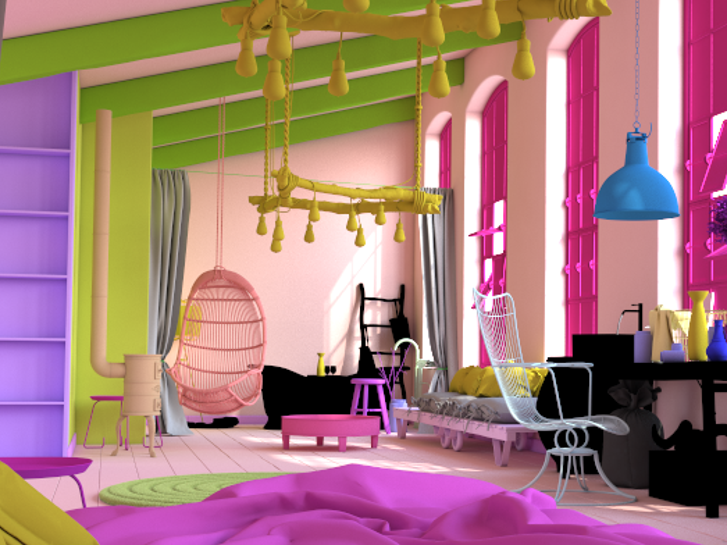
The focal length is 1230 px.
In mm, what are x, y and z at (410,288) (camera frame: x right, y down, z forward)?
(602, 202, 15534)

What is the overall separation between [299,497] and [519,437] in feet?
26.2

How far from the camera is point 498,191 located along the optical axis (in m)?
12.9

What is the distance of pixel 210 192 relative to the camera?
15.1 metres

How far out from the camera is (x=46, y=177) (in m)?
9.65

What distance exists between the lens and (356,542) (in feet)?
8.75

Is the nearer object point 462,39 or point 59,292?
point 59,292

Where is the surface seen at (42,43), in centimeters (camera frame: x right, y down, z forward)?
(-218, -156, 869)

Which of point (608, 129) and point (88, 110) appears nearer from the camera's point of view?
point (608, 129)

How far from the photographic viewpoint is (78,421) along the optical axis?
11469 mm

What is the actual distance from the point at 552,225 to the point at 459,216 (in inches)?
110

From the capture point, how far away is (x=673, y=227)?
28.1 feet

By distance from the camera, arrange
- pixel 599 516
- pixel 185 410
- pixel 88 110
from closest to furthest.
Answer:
pixel 599 516 → pixel 88 110 → pixel 185 410

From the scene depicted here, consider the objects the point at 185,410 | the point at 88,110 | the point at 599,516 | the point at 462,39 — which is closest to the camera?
the point at 599,516

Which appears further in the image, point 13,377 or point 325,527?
point 13,377

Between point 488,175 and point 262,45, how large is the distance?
11.7ft

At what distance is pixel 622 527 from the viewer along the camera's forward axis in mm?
2897

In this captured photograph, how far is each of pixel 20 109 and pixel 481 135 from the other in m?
5.48

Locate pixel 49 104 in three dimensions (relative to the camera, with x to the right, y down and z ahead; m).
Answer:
(-2.39, -1.28, 9.68)

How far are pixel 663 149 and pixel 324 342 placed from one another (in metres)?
7.37

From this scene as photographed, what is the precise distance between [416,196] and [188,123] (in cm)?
323

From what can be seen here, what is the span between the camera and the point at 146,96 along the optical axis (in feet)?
35.5

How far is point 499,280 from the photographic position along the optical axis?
12.8 meters
